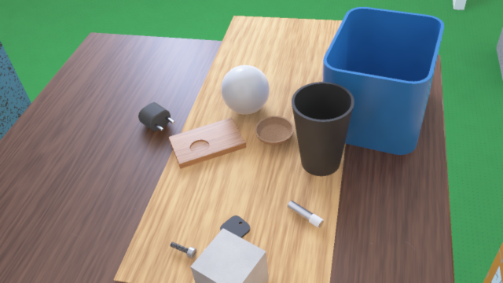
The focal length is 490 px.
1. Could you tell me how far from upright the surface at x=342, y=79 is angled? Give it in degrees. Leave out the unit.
0
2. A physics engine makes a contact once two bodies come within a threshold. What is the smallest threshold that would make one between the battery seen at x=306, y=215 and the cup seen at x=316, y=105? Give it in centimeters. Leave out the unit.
5
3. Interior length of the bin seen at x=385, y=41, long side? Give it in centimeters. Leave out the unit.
14
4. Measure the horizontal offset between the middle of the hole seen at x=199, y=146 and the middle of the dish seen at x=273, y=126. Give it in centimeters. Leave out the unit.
10
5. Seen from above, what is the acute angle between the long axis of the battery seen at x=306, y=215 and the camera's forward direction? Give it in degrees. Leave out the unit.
44
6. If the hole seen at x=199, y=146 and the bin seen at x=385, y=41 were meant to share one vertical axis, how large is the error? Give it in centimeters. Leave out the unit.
24
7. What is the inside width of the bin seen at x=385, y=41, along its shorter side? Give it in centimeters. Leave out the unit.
12
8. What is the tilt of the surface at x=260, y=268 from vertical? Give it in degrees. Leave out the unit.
0
